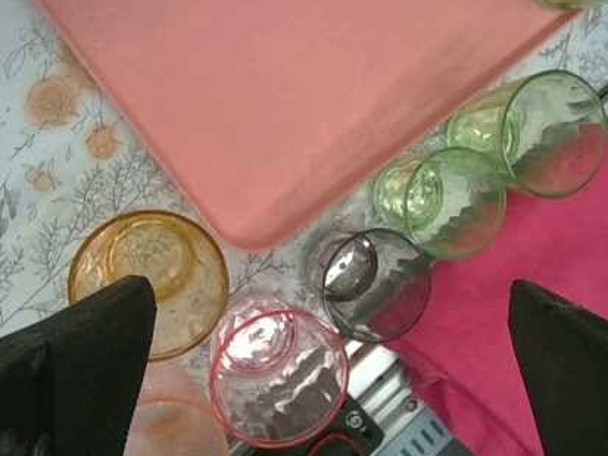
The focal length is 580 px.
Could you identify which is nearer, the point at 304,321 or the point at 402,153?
the point at 304,321

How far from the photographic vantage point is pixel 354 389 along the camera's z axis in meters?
0.45

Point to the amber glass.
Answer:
(186, 290)

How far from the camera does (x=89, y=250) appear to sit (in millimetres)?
301

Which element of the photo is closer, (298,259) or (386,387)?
(298,259)

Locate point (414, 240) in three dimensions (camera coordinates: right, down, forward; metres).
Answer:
(0.071, 0.008, 0.369)

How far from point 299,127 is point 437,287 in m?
0.15

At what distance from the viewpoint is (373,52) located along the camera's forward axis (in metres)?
0.42

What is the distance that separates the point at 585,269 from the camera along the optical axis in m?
0.44

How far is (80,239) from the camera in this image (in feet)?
1.26

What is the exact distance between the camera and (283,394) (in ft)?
1.38

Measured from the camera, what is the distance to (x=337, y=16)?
409 mm

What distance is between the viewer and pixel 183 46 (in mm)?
384

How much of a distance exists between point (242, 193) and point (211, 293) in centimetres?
9.3

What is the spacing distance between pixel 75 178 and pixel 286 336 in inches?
7.01

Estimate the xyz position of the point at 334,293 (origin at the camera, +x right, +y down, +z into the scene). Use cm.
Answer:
(2.3, 4.8, 42.4)

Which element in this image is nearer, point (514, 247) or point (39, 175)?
point (39, 175)

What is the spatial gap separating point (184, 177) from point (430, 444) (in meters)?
0.29
